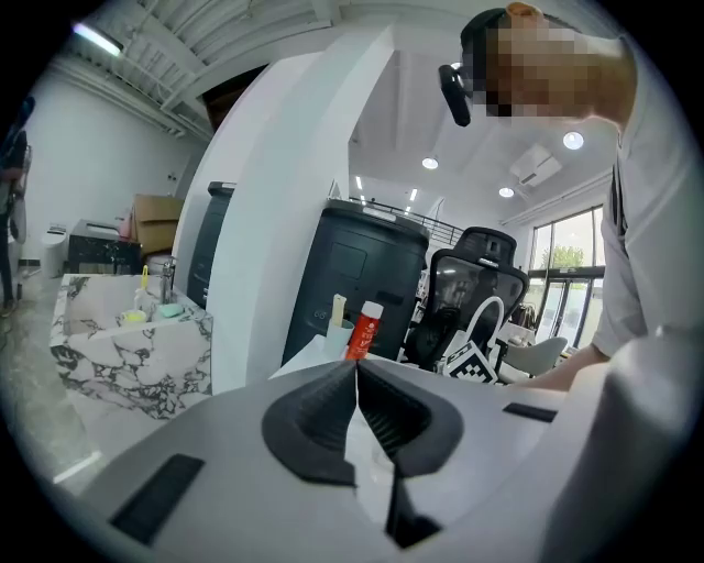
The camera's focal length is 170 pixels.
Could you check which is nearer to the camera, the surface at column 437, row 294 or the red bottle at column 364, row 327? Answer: red bottle at column 364, row 327
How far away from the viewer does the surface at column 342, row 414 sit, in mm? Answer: 87
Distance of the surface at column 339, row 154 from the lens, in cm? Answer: 56.6
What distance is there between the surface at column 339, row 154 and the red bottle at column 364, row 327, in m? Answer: 0.647
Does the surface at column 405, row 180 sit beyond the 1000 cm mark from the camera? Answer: no
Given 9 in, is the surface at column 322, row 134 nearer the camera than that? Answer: no
